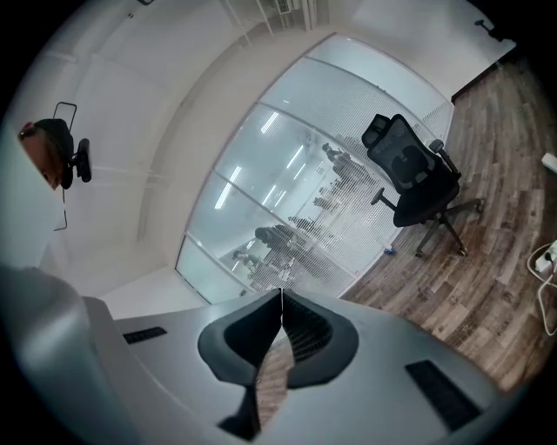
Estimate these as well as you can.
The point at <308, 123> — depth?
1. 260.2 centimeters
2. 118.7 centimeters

2.

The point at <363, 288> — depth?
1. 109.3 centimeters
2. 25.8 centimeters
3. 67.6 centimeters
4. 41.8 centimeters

1.

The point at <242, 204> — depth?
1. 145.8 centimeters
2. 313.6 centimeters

1.

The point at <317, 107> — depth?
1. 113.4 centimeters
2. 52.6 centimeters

1.

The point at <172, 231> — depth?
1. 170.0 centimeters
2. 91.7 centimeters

1.

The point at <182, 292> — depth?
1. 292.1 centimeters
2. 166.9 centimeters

2.

